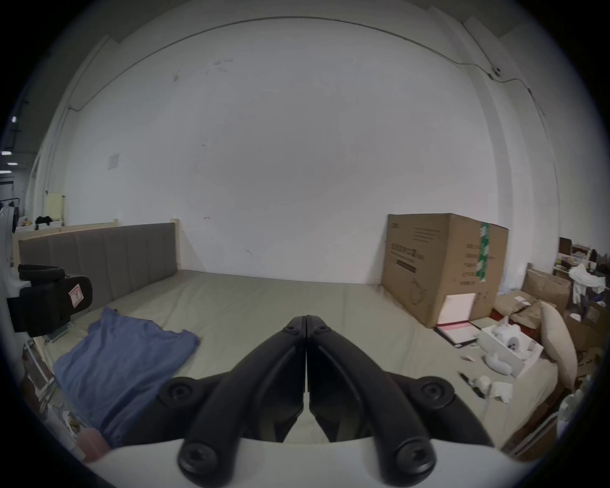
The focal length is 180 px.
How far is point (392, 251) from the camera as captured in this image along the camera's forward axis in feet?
3.509

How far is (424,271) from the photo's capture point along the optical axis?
0.715 metres

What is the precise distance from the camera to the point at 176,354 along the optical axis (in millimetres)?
382

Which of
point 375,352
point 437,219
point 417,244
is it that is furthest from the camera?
point 417,244

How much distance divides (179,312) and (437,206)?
5.669 feet

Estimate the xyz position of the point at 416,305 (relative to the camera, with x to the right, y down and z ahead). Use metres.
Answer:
(0.542, 0.299, 0.738)

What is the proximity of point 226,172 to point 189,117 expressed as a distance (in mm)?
673

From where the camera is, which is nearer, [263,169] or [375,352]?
[375,352]

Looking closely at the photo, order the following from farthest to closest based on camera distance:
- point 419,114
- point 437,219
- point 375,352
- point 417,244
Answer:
1. point 419,114
2. point 417,244
3. point 437,219
4. point 375,352

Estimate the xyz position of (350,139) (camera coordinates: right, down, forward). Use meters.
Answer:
(0.312, -0.709, 1.067)

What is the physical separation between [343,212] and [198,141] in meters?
1.200

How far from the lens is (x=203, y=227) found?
1157mm

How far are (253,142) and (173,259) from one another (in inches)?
39.50

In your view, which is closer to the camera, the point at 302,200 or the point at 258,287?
the point at 258,287

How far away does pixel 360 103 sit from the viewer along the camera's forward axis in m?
1.014

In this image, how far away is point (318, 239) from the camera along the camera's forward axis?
1.173m

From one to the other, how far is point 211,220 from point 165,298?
0.633 m

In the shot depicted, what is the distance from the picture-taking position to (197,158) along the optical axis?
108.2 cm

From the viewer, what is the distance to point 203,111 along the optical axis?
1021 millimetres

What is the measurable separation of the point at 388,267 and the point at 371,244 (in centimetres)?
19.5

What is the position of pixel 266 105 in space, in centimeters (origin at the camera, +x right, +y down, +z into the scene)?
(-27.5, -99.2, 102.7)

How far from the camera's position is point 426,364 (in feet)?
1.312

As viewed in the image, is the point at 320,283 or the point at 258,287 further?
the point at 320,283
